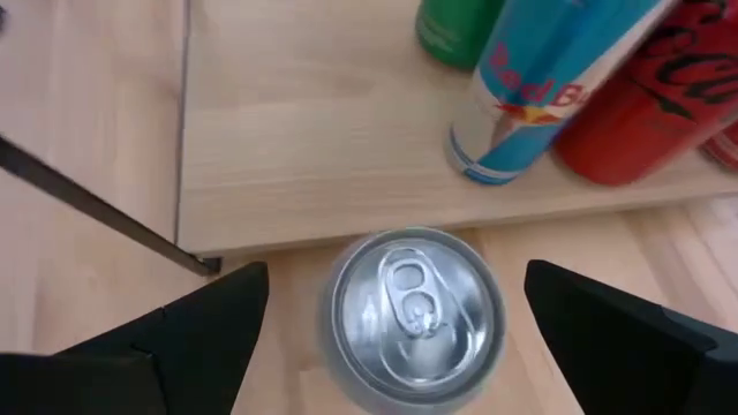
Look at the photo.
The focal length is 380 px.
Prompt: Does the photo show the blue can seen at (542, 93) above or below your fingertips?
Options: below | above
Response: above

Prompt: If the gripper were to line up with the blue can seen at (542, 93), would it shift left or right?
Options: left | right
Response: right

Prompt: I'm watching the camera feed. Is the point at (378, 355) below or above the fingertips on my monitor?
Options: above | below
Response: below

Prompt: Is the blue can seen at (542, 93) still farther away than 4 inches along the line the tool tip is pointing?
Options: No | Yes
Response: No

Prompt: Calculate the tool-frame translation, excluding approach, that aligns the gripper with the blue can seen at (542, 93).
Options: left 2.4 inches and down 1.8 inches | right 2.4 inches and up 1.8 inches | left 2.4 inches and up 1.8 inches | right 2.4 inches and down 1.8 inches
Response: right 2.4 inches and up 1.8 inches

